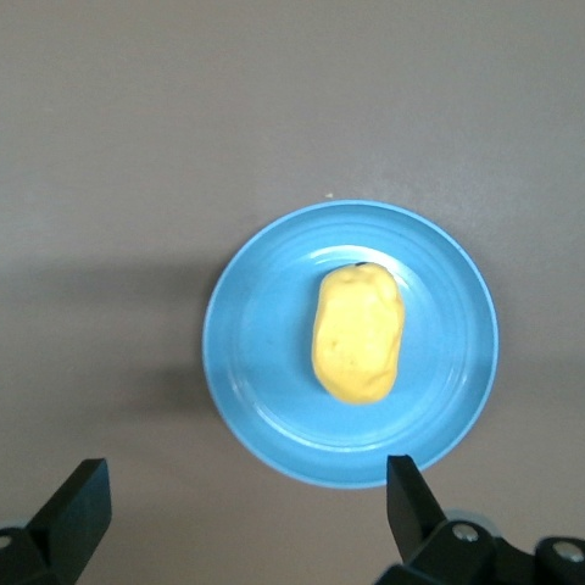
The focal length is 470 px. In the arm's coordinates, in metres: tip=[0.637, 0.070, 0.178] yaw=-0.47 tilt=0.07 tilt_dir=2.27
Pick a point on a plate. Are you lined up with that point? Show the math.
Plate: pixel (254, 354)
Where the gripper would land: (277, 357)
Offset right in the picture ≈ -0.017 m
Offset up in the picture ≈ 0.003 m
Picture right, in the arm's axes = (cos(yaw), sin(yaw)) = (cos(-0.47), sin(-0.47)) = (0.892, -0.453)
Picture up, in the arm's axes = (-sin(yaw), cos(yaw)) = (0.453, 0.892)
Move = offset right × picture right + offset up × picture up = -0.017 × (0.892, -0.453) + 0.003 × (0.453, 0.892) = (-0.014, 0.010) m
New position = tip + move = (0.637, 0.070) + (-0.014, 0.010) = (0.623, 0.080) m
Distance to move = √((-0.014)² + 0.010²) = 0.017 m
Lined up (within 0.02 m)? 0.017 < 0.02, so yes
